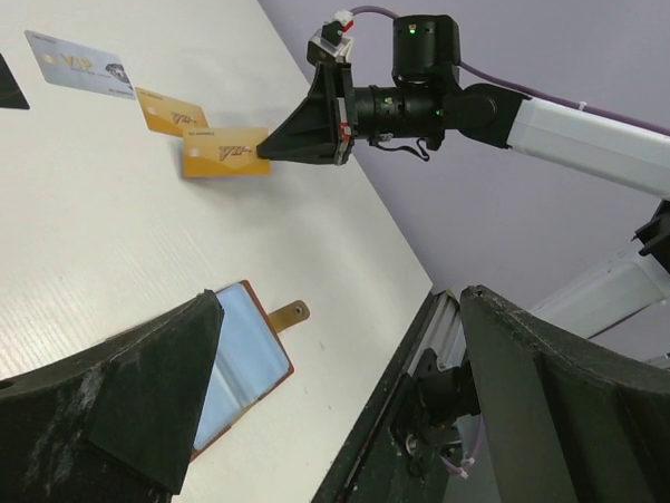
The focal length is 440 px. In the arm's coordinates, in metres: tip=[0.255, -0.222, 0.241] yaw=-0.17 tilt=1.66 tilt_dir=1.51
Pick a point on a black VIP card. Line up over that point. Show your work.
Black VIP card: at (11, 95)
Going straight down, the gripper lands at: (51, 464)
Offset right in the picture ≈ -0.152 m
Offset up in the picture ≈ 0.225 m
Picture right, in the arm's axes = (cos(yaw), sin(yaw)) = (cos(-0.17), sin(-0.17)) = (0.986, -0.169)
Picture up, in the arm's axes = (-sin(yaw), cos(yaw)) = (0.169, 0.986)
Move = offset right × picture right + offset up × picture up = -0.152 × (0.986, -0.169) + 0.225 × (0.169, 0.986) = (-0.112, 0.248) m
Goal = tip + move = (0.255, -0.222) + (-0.112, 0.248) = (0.143, 0.026) m
Length of the move = √((-0.112)² + 0.248²) = 0.272 m
Lined up before moving (within 0.02 m)? 0.272 ≥ 0.02, so no
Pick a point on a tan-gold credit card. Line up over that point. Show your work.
Tan-gold credit card: at (170, 115)
Going straight down, the gripper lands at: (51, 464)
Offset right in the picture ≈ -0.055 m, ignoring height (the point only appears right of the landing spot because of the viewpoint)
Offset up in the picture ≈ 0.341 m
Picture right, in the arm's axes = (cos(yaw), sin(yaw)) = (cos(-0.17), sin(-0.17)) = (0.986, -0.169)
Picture up, in the arm's axes = (-sin(yaw), cos(yaw)) = (0.169, 0.986)
Move = offset right × picture right + offset up × picture up = -0.055 × (0.986, -0.169) + 0.341 × (0.169, 0.986) = (0.003, 0.346) m
Goal = tip + move = (0.255, -0.222) + (0.003, 0.346) = (0.258, 0.124) m
Length of the move = √(0.003² + 0.346²) = 0.346 m
Lined up before moving (within 0.02 m)? 0.346 ≥ 0.02, so no
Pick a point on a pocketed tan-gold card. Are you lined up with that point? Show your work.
Pocketed tan-gold card: at (221, 151)
Going straight down, the gripper lands at: (51, 464)
Offset right in the picture ≈ -0.001 m
Offset up in the picture ≈ 0.294 m
Picture right, in the arm's axes = (cos(yaw), sin(yaw)) = (cos(-0.17), sin(-0.17)) = (0.986, -0.169)
Picture up, in the arm's axes = (-sin(yaw), cos(yaw)) = (0.169, 0.986)
Move = offset right × picture right + offset up × picture up = -0.001 × (0.986, -0.169) + 0.294 × (0.169, 0.986) = (0.049, 0.290) m
Goal = tip + move = (0.255, -0.222) + (0.049, 0.290) = (0.304, 0.068) m
Length of the move = √(0.049² + 0.290²) = 0.294 m
Lined up (within 0.02 m)? 0.294 ≥ 0.02, so no
